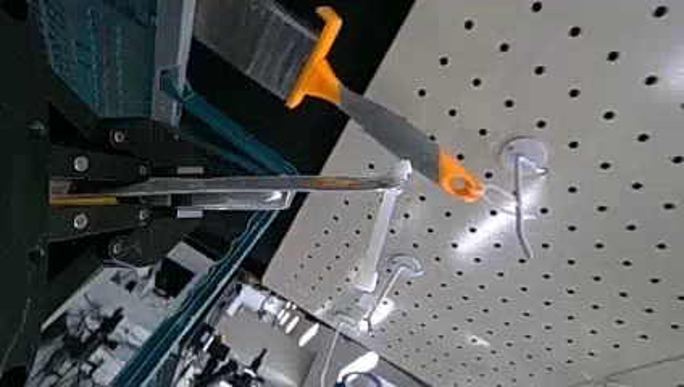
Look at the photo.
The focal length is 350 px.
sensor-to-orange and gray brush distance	22.2 centimetres.
